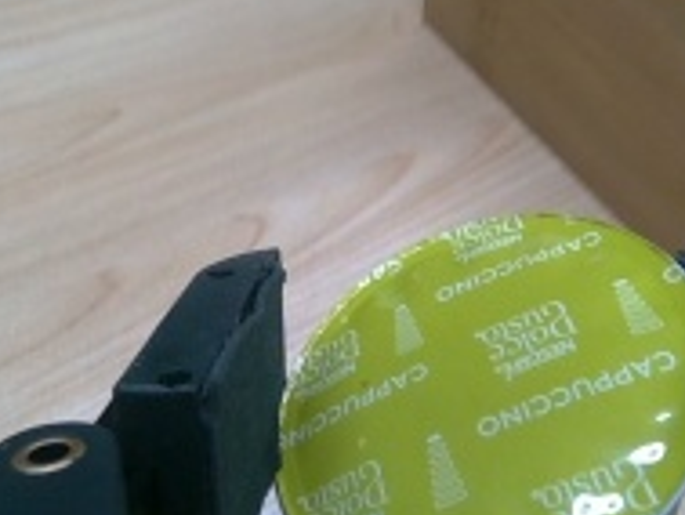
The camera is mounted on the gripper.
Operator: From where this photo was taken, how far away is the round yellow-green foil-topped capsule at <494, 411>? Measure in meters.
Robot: About 0.072 m from the camera.
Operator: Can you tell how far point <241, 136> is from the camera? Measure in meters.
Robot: 0.244 m, roughly.
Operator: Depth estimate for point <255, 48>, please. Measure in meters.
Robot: It's about 0.272 m away.
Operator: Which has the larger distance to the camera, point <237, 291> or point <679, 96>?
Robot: Point <679, 96> lies farther out.
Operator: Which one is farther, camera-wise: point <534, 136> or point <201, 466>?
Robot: That would be point <534, 136>.
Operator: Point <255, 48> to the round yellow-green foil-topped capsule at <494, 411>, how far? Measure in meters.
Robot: The distance is about 0.222 m.
